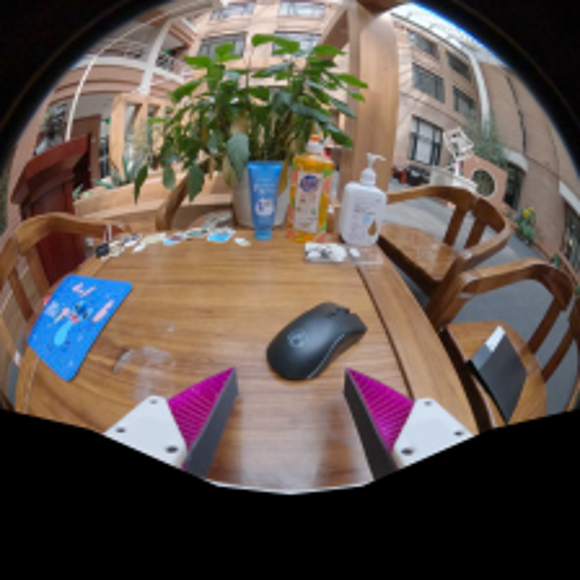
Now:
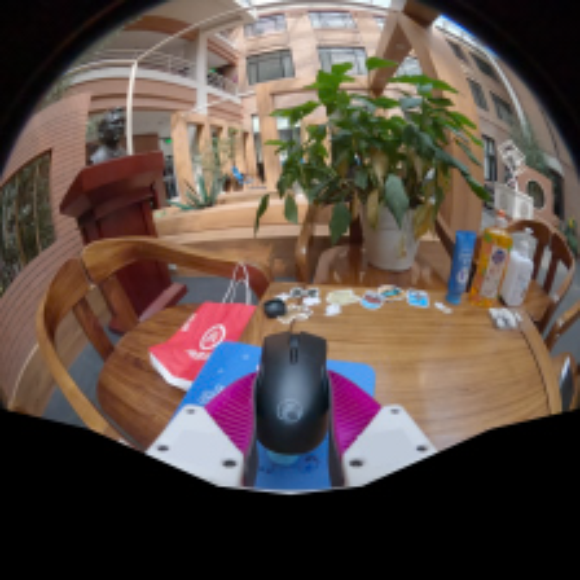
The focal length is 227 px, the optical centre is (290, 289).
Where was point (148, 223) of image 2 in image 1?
[68, 202]
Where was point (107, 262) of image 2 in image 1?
[30, 237]
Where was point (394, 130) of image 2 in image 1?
[266, 96]
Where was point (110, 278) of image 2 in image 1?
[31, 249]
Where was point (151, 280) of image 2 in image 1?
[69, 256]
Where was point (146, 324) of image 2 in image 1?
[53, 288]
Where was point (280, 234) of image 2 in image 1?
hidden
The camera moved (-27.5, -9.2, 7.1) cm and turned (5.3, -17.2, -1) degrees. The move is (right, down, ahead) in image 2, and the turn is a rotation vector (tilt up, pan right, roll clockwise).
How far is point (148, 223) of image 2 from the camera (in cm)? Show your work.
Match in image 1: (68, 202)
Lens distortion: too large to triangulate
Estimated depth ≈ 123.9 cm
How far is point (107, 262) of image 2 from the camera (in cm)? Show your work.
Match in image 1: (30, 237)
Lens distortion: too large to triangulate
Estimated depth ≈ 60.5 cm
